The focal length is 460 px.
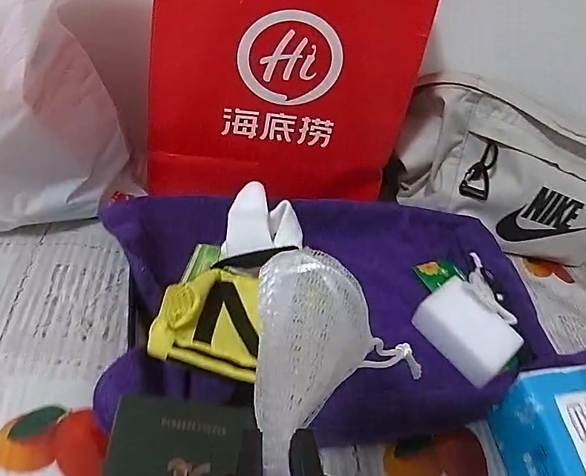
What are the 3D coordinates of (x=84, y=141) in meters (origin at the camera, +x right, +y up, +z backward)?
(-0.165, 0.084, -0.338)

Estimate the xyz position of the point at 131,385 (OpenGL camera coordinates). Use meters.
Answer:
(-0.088, -0.078, -0.228)

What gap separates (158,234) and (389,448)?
236 millimetres

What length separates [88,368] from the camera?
0.266 metres

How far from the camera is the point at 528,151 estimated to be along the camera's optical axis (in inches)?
16.95

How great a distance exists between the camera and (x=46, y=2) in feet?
0.788

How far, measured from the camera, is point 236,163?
0.412 m

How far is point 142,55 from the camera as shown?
43.3cm

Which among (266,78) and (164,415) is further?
(266,78)

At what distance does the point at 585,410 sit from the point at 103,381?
314mm

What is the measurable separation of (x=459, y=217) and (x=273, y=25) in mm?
259

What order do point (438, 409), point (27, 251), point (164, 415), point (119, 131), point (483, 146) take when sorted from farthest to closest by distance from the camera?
point (483, 146)
point (119, 131)
point (27, 251)
point (438, 409)
point (164, 415)

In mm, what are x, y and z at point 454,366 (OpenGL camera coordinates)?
(128, -97, -333)

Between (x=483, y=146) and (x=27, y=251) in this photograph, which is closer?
(x=27, y=251)

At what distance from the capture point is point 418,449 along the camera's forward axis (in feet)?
0.890

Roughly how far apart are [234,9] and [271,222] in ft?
0.578

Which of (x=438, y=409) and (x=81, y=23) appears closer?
(x=438, y=409)

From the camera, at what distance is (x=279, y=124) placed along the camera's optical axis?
392mm

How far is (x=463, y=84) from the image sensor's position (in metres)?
0.416

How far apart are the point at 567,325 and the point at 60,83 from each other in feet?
1.724

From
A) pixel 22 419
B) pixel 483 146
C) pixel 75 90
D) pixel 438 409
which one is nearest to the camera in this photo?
pixel 22 419

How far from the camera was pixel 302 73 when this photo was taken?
365 millimetres

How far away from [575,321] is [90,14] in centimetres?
60.8
